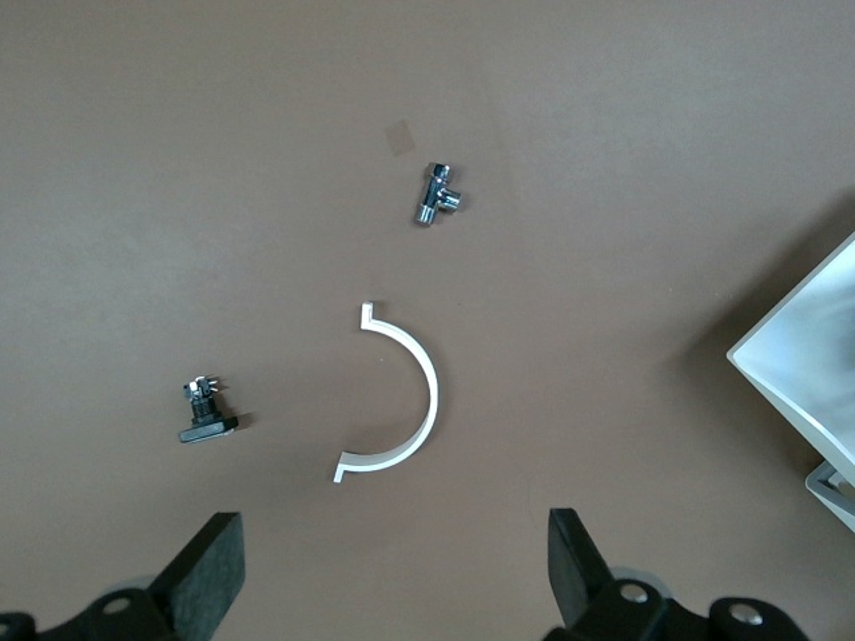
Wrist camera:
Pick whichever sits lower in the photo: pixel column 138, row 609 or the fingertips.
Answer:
pixel column 138, row 609
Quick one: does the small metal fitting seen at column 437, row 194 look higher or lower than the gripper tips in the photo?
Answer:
higher
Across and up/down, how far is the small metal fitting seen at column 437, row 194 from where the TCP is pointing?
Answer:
right: 15 mm; up: 161 mm
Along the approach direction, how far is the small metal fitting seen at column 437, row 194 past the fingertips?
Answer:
357 mm
